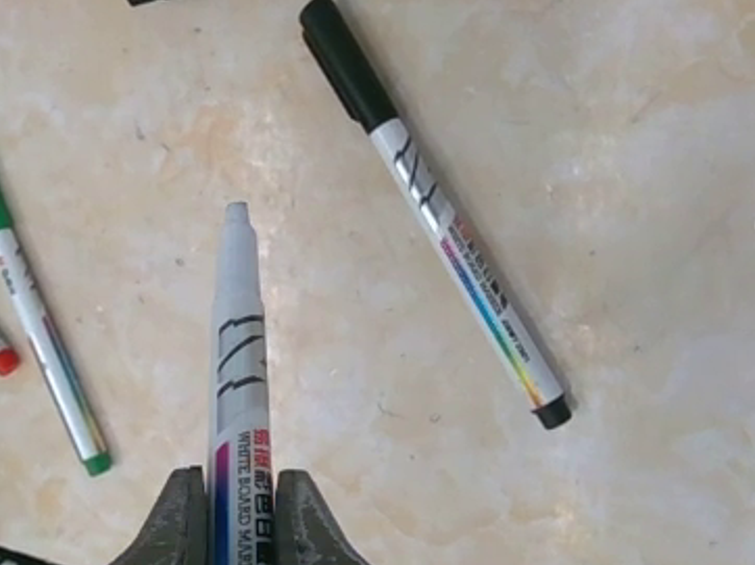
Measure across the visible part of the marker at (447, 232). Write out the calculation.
Physical size ~ 14.1 cm
Opposite edges: (308, 4), (564, 422)
Size in pixels = sqrt((564 - 308)**2 + (422 - 4)**2) = 490 px
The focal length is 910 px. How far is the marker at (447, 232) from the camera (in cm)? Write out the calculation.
Distance = focal length * physical size / size in pixels = 910 * 14.1 / 490 = 26.2 cm
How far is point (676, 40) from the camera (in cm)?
22.8
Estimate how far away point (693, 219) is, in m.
0.236
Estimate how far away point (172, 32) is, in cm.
29.5
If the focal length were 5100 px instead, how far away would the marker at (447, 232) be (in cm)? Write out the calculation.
Distance = focal length * physical size / size in pixels = 5100 * 14.1 / 490 = 146.8 cm
